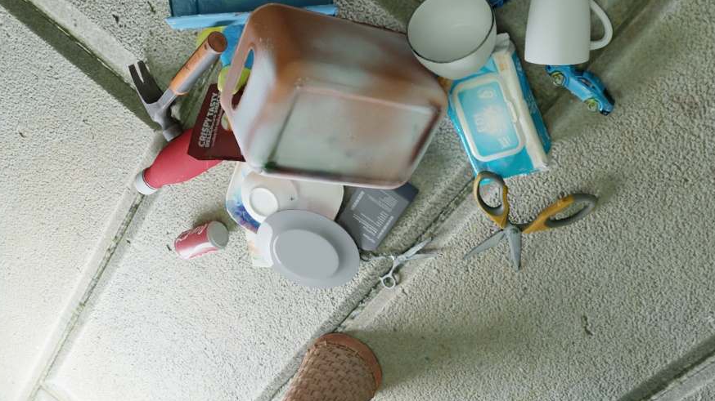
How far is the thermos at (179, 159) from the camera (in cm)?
127.9
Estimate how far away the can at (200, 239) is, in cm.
136.5
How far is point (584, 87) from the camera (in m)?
0.978
